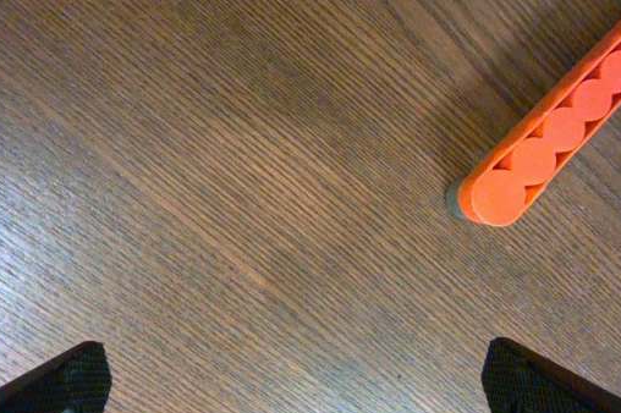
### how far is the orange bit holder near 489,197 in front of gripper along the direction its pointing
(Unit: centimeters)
4.6cm

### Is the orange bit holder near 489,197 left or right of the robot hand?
Right

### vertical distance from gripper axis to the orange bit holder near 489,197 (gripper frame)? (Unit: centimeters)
Up: 2.4cm

